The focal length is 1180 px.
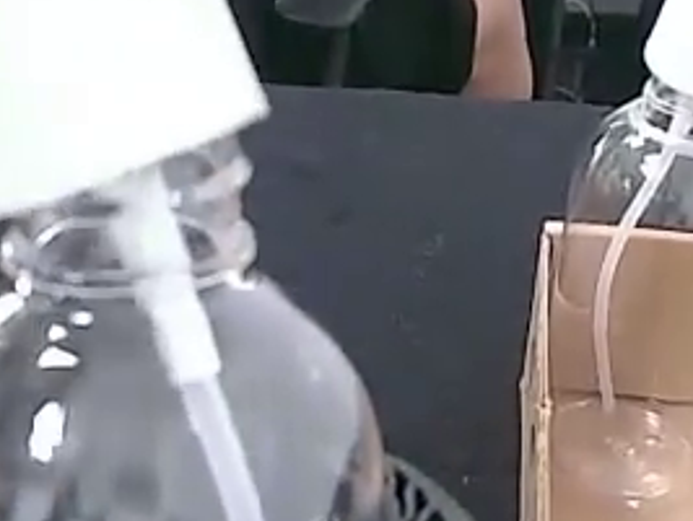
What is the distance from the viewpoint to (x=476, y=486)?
347 millimetres

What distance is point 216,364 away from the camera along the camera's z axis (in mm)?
96

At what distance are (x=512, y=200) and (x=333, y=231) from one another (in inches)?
2.78

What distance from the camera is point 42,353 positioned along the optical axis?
95mm

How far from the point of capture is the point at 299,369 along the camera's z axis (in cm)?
10.2

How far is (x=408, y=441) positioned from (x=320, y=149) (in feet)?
0.574

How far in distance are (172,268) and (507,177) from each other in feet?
1.291

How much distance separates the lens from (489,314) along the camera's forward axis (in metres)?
0.411

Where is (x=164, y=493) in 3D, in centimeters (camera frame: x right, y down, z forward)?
(-1.5, 1.9, 9.4)

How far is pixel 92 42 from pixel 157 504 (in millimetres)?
37

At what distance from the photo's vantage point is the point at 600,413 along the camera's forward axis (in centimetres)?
34.3

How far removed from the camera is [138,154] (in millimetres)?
86

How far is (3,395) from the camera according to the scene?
96mm

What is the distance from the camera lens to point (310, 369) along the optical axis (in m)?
0.104

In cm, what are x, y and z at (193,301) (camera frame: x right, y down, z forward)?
(-1.2, 0.3, 9.5)

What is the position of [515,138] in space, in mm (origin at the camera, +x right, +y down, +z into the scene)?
(69, -51, 502)

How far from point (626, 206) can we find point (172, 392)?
0.227m

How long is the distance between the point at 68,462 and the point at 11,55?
33mm

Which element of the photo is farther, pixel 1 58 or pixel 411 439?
pixel 411 439
